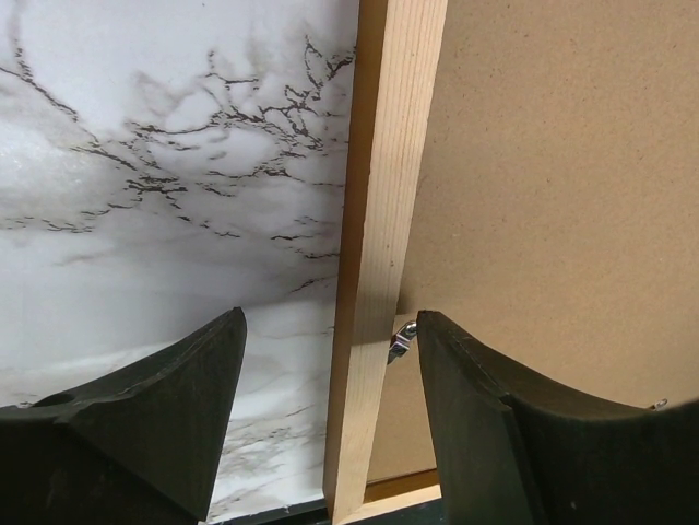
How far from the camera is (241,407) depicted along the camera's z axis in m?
0.176

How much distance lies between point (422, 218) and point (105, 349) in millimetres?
116

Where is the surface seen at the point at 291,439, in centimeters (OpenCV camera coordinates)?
(-2.8, 7.9, 19.7)

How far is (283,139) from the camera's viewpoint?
0.123 m

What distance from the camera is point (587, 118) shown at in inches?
5.70

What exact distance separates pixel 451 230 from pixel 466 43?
0.196 feet

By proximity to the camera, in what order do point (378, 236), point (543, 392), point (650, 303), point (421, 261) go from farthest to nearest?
point (650, 303) > point (421, 261) > point (378, 236) > point (543, 392)

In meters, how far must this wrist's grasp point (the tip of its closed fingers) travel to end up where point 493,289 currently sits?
0.069

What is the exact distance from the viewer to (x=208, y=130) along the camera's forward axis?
115 mm

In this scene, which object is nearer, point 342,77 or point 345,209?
point 342,77

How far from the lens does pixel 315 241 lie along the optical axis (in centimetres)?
14.4

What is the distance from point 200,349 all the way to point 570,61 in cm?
13.8

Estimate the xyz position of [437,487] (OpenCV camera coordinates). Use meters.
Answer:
(0.047, 0.120, 0.233)

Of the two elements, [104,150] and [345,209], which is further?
[345,209]

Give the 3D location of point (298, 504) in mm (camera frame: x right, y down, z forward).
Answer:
(-29, 128, 230)

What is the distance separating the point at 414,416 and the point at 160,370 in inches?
5.68

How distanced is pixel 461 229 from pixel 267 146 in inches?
2.90

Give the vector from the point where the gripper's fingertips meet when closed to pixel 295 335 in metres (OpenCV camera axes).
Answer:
(-0.015, 0.007, 0.015)

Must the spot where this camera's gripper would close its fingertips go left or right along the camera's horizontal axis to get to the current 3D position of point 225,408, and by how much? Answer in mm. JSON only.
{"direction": "left", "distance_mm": 30}

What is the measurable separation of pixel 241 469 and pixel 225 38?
0.587 ft

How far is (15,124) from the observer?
102 millimetres

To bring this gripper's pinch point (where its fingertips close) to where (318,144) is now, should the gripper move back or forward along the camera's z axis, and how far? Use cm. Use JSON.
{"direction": "back", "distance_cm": 2.2}

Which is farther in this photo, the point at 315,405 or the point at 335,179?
the point at 315,405

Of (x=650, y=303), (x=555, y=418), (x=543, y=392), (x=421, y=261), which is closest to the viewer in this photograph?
(x=555, y=418)

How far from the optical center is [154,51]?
0.102 m

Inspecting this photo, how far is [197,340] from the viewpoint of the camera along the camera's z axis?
109 mm

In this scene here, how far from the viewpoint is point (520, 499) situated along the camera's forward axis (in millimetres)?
68
